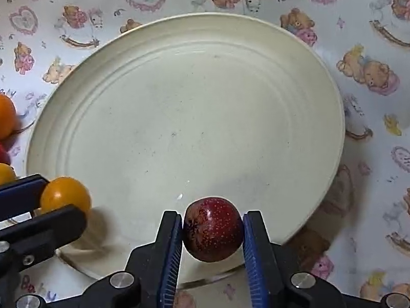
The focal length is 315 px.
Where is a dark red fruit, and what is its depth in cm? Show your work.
Pixel: (212, 229)
Edge pixels: (208, 197), (217, 262)
Size in the image = √((217 − 208)² + (262 − 197)²) = 66 px
Real size ≈ 2.5 cm
Distance = focal length × real size ÷ size in the image = 315 × 2.5 ÷ 66 = 11.9 cm
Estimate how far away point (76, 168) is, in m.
0.190
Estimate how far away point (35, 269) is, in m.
0.160
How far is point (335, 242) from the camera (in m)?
0.137
